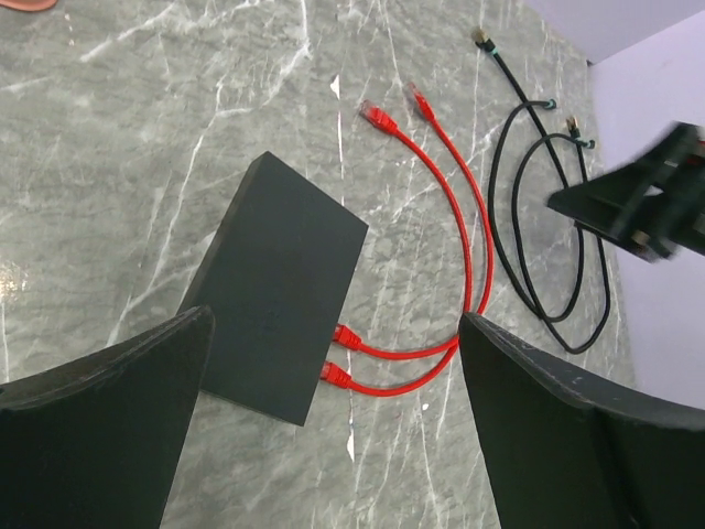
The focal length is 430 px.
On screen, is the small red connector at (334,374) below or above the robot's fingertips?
below

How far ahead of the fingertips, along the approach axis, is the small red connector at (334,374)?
5.8 centimetres

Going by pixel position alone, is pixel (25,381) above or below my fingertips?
below

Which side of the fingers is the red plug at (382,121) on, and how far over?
3.2 centimetres to the right

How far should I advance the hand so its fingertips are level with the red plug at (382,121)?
27.6 centimetres

